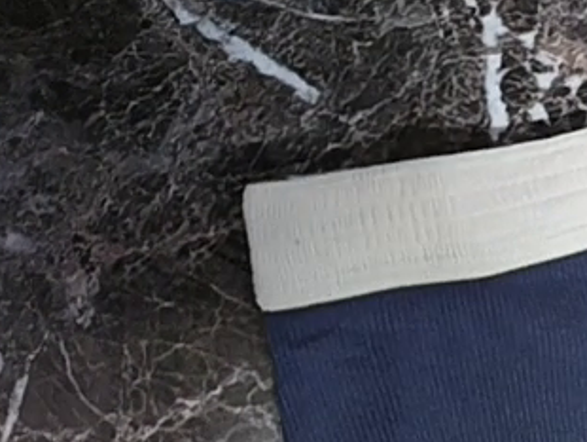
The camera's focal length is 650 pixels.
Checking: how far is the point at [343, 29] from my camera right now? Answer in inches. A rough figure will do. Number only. 7
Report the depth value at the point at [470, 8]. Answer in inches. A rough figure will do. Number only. 7
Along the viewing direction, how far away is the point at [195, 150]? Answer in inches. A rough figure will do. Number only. 7
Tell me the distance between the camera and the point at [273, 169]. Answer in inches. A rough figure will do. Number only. 7
